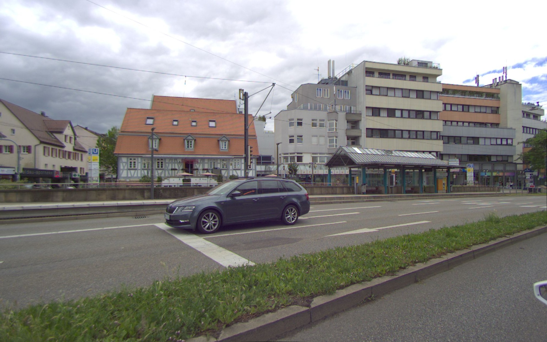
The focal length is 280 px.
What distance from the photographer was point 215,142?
39.3 metres

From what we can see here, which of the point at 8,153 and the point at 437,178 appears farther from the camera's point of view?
the point at 8,153

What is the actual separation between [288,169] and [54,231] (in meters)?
41.3

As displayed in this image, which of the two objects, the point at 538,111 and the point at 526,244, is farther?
the point at 538,111

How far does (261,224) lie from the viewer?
8.81 meters

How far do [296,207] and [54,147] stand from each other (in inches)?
2189

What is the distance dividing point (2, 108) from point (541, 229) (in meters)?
61.3

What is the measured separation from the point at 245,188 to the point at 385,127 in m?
50.5

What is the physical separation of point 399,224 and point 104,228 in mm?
8910

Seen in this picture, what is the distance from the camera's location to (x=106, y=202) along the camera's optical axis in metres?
14.5

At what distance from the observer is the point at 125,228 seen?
838 cm

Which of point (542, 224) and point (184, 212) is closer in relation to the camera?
point (184, 212)

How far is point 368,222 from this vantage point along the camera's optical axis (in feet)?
30.8

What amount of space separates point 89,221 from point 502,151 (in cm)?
8182

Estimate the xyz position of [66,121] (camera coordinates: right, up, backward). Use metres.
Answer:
(-39.13, 9.22, -52.44)

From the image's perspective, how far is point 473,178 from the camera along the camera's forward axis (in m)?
60.6

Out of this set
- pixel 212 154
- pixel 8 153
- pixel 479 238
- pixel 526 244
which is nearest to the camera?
pixel 479 238

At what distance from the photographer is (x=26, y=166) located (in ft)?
142

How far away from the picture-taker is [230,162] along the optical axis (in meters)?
38.9

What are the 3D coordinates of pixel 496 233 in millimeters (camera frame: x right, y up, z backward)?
(4918, -1297, -6248)

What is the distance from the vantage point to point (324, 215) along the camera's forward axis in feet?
35.0

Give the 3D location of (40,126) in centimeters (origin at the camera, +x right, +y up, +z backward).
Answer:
(-4090, 770, -4877)

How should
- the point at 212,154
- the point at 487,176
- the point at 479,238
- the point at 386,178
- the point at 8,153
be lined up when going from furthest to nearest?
the point at 487,176, the point at 8,153, the point at 212,154, the point at 386,178, the point at 479,238
